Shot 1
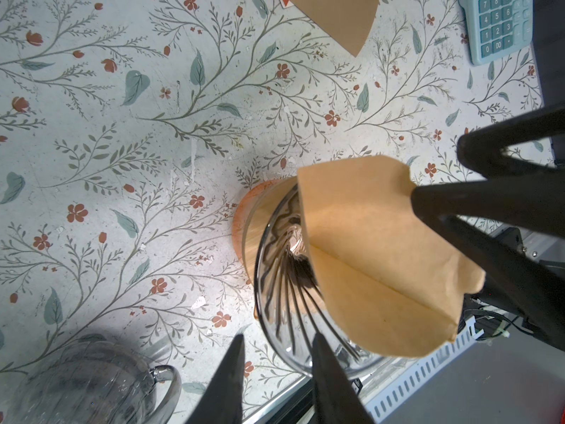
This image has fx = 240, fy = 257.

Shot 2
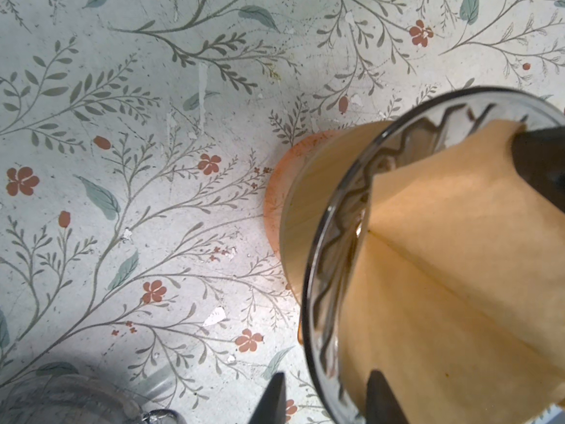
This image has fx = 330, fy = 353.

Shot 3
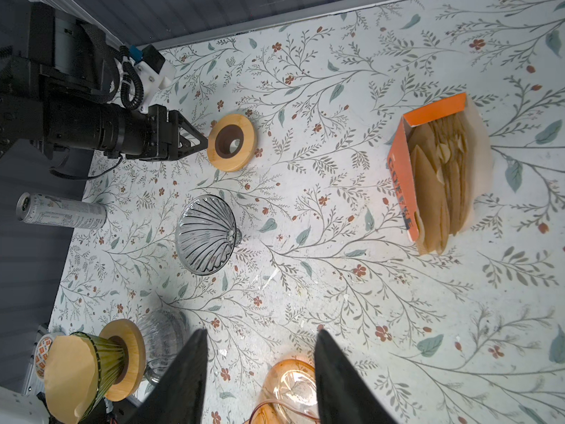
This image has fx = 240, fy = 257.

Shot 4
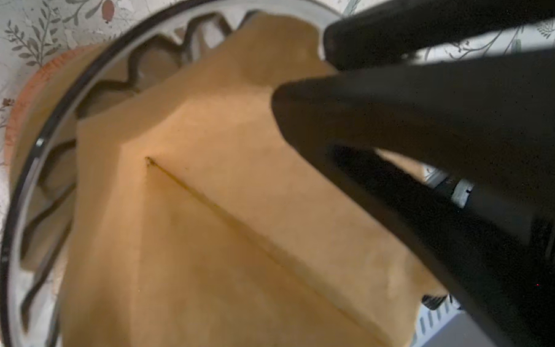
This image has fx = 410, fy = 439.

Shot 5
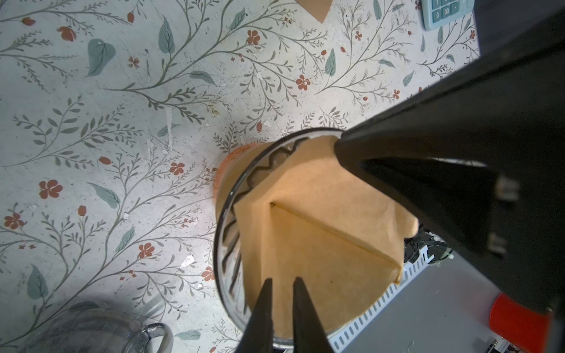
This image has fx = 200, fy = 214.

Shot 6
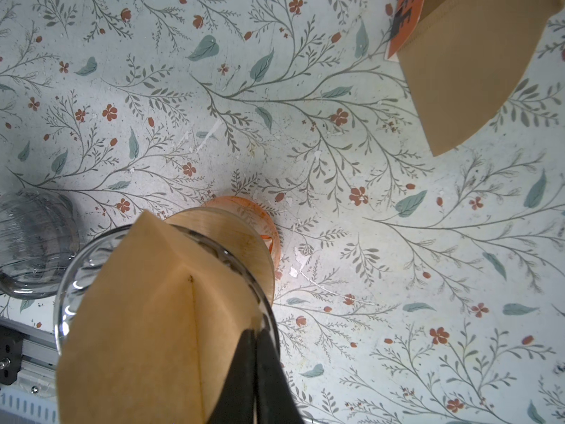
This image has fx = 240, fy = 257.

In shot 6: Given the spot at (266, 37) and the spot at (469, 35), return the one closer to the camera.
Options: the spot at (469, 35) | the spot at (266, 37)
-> the spot at (469, 35)
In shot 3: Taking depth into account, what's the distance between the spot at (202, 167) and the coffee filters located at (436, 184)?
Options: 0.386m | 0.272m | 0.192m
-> 0.386m
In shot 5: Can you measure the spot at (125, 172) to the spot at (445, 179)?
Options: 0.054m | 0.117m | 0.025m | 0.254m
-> 0.254m
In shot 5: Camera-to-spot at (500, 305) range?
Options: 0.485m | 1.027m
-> 0.485m
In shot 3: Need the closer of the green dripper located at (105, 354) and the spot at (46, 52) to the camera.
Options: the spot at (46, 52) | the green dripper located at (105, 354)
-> the spot at (46, 52)
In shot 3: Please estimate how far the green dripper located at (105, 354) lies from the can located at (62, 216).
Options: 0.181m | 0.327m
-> 0.327m
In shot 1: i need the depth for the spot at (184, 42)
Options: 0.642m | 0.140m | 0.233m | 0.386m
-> 0.233m
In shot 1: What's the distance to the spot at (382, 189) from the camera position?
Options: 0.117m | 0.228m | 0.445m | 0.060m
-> 0.117m
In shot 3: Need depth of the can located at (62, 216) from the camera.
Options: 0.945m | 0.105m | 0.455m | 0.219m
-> 0.455m
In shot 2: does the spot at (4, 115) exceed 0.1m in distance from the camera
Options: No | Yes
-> Yes
